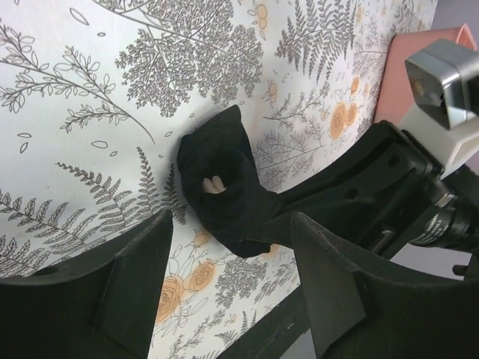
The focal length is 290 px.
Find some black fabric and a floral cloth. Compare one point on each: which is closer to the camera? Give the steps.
Black fabric: pixel (217, 149), depth ≈ 19.7 cm
Floral cloth: pixel (107, 80), depth ≈ 14.8 cm
Depths: 14.8 < 19.7
Closer: floral cloth
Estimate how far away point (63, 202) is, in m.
0.148
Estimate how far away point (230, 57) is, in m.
0.205
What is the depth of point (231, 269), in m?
0.281
